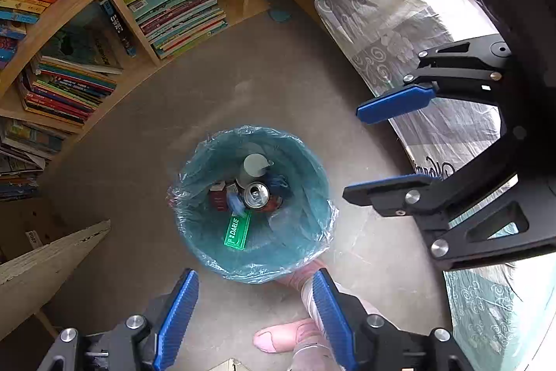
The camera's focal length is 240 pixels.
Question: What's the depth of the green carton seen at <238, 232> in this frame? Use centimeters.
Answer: 49.8

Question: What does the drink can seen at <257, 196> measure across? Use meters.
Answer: 0.054

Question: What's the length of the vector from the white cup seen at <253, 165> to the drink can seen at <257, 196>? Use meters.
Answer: 0.065

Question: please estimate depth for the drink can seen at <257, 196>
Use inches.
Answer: 19.0

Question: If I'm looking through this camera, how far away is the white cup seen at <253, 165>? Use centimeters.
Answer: 49.3

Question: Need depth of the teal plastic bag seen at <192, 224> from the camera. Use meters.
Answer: 0.369

